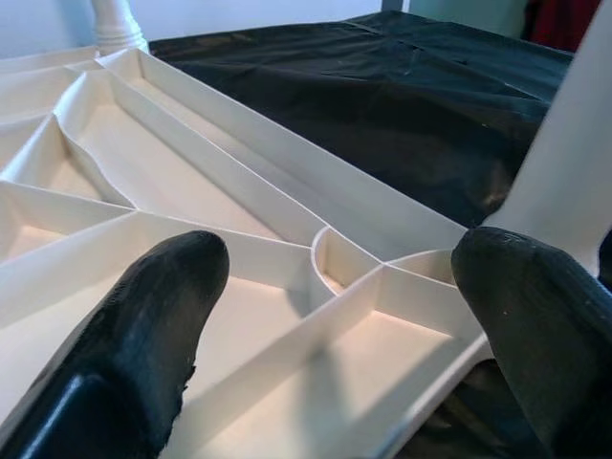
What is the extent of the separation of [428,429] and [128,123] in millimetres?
329

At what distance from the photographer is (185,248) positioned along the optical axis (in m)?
0.085

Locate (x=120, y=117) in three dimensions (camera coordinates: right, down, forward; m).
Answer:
(-0.173, -0.101, 0.355)

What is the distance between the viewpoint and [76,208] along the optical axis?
20.6cm

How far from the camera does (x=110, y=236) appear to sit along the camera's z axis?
0.191 meters

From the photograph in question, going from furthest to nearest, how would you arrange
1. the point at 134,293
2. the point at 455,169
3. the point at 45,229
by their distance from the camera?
the point at 455,169 > the point at 45,229 > the point at 134,293

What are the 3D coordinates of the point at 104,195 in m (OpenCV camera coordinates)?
(-0.129, -0.021, 0.244)

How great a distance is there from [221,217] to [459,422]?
163 millimetres

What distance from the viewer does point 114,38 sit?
1.343ft

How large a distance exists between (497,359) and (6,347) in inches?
7.58

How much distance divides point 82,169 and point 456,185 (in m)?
0.267

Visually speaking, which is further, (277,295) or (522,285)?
(277,295)

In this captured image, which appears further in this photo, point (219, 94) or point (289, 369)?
point (219, 94)

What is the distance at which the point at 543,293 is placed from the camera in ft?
0.233

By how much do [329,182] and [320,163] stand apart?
0.60 inches

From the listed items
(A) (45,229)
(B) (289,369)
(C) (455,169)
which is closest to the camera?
(B) (289,369)

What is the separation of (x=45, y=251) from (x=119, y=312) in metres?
0.142

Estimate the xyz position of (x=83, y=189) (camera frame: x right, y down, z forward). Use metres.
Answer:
(-0.148, -0.025, 0.253)

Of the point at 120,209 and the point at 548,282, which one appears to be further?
the point at 120,209

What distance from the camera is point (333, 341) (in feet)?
0.559

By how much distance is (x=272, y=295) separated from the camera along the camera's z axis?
0.191 meters

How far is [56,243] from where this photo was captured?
6.93 inches

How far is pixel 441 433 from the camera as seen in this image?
0.493 feet
